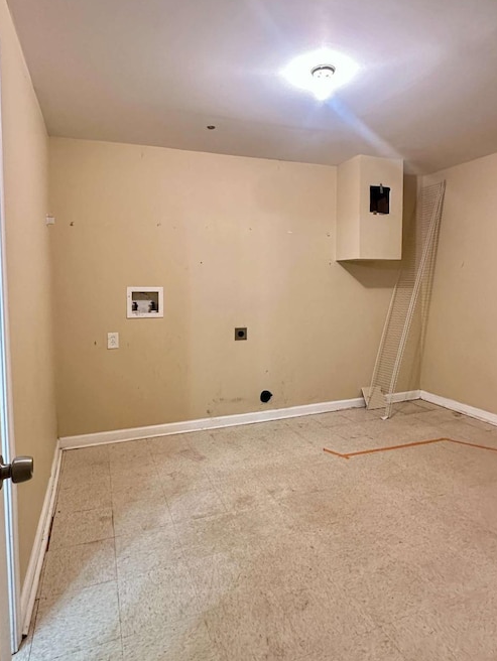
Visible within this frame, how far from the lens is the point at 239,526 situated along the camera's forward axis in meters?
2.10

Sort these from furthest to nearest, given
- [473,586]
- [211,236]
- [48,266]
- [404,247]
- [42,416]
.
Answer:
[404,247]
[211,236]
[48,266]
[42,416]
[473,586]

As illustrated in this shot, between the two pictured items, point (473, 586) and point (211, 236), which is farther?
point (211, 236)

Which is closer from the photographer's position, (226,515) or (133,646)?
(133,646)

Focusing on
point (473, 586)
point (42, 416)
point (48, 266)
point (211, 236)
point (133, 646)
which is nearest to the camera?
point (133, 646)

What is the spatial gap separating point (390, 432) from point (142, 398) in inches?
82.9

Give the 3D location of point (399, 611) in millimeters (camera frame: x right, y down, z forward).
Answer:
(585, 1080, 1585)

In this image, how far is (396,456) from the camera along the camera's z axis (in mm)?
2887

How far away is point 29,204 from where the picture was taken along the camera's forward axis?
1.86 meters

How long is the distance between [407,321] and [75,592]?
350 centimetres

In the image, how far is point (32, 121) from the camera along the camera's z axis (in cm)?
201

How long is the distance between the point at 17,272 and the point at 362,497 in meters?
2.19

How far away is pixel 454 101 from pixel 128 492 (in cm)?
312

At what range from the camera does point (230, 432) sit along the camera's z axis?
338cm

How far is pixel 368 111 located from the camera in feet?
7.89

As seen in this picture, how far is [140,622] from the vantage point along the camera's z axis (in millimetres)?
1529

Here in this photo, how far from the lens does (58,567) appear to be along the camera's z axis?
1809mm

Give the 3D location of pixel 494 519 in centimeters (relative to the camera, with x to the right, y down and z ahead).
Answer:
(131, 100, 216)

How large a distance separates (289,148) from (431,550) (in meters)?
2.88

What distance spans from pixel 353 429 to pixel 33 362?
102 inches

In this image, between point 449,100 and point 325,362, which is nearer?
point 449,100

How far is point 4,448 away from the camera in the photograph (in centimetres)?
137

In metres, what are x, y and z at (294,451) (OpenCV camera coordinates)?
(0.35, 0.91, 2.99)
